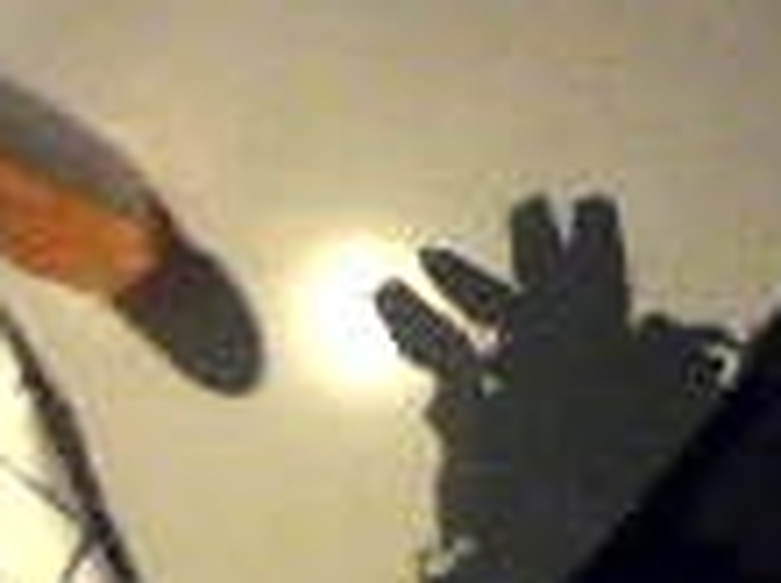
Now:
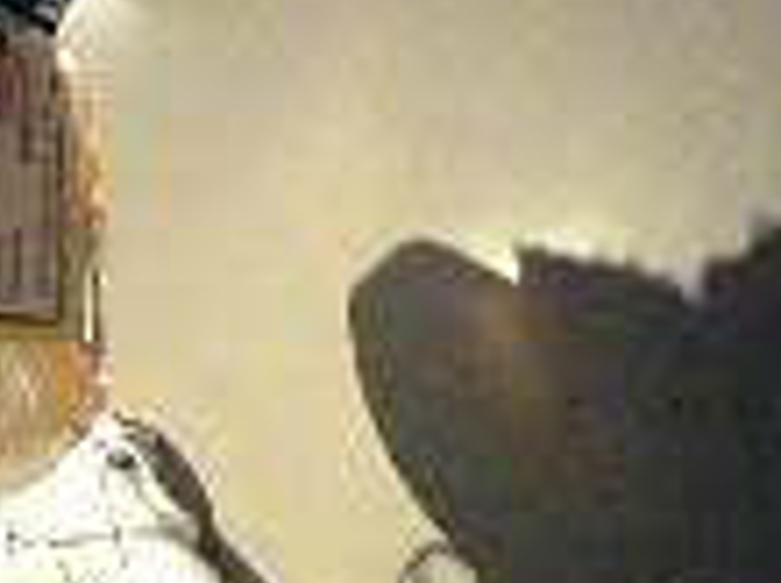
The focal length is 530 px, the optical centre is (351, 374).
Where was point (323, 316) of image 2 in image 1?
hidden
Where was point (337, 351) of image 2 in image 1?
hidden
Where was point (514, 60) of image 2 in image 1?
out of view
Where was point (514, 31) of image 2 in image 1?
out of view
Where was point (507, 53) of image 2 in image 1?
out of view
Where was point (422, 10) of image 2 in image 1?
out of view
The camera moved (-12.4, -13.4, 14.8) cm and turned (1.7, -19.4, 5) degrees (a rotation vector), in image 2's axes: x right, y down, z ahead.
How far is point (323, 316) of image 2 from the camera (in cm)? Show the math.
Same point in image 1: hidden, so can't triangulate
Depth: about 17.0 cm
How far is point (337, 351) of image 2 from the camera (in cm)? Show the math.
Same point in image 1: hidden, so can't triangulate
Depth: about 16.5 cm
